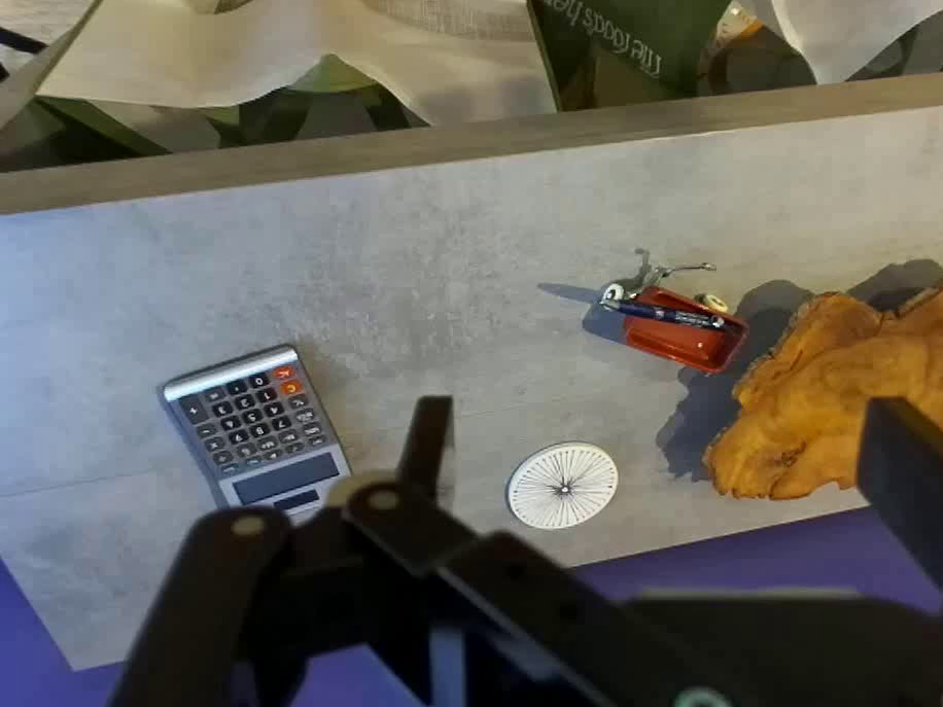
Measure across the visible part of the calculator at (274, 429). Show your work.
True size ≈ 10.5 cm
Edges: (200, 465), (322, 408)
Size in pixels = √((322 − 200)² + (465 − 408)²) = 135 px
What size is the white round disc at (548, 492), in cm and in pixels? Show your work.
True size ≈ 10.4 cm
Edges: (511, 511), (612, 460)
Size in pixels = √((612 − 511)² + (511 − 460)²) = 113 px
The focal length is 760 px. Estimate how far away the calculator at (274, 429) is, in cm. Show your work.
Distance from the camera = focal length × true size / size in pixels = 760 × 10.5 / 135 = 59.1 cm
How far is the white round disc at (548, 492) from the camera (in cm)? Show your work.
Distance from the camera = focal length × true size / size in pixels = 760 × 10.4 / 113 = 69.9 cm
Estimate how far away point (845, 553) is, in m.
0.79
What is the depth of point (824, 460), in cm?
71.1
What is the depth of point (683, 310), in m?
0.57
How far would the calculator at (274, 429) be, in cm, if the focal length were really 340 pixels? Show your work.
Distance from the camera = focal length × true size / size in pixels = 340 × 10.5 / 135 = 26.4 cm
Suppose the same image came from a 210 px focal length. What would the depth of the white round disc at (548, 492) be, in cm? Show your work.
Distance from the camera = focal length × true size / size in pixels = 210 × 10.4 / 113 = 19.3 cm
